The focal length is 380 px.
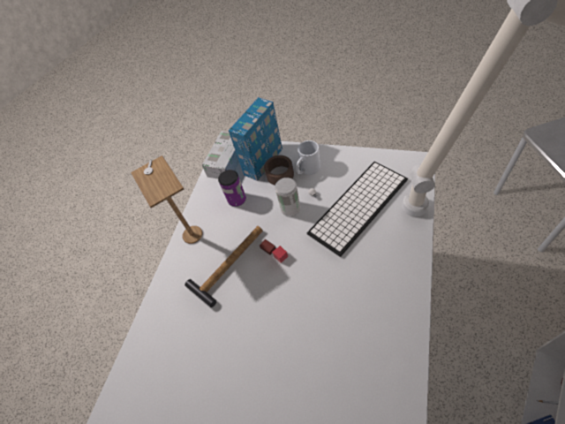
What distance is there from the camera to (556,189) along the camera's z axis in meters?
2.06

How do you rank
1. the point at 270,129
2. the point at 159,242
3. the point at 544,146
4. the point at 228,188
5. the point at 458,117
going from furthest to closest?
the point at 159,242 > the point at 544,146 > the point at 270,129 > the point at 228,188 > the point at 458,117

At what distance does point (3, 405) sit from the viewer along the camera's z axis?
182.5 cm

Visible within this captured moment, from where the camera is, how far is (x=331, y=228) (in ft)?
3.77

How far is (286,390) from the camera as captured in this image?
0.93 meters

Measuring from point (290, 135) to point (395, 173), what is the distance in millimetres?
1447

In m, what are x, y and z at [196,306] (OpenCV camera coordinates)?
(-0.249, 0.271, 1.086)

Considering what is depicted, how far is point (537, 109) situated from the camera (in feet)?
7.88

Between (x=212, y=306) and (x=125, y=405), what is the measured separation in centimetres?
31.9

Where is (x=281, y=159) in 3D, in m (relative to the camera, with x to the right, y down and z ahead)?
(-0.005, -0.183, 1.309)

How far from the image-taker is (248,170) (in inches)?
50.99

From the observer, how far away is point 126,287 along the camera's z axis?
2.10 m

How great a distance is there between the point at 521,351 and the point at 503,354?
0.08 m

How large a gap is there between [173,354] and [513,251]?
1.72 metres

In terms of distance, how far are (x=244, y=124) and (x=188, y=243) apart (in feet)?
1.36

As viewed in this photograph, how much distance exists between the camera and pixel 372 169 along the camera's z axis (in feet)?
4.12

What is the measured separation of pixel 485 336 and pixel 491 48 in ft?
4.58

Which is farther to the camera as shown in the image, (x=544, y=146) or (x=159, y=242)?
(x=159, y=242)

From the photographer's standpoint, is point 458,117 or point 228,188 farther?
point 228,188

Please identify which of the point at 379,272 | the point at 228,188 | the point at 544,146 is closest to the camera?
the point at 379,272

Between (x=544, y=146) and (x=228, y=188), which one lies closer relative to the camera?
(x=228, y=188)

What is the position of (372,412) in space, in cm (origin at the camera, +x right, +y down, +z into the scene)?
(20.8, 46.6, 87.3)

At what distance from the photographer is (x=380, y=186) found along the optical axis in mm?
1213
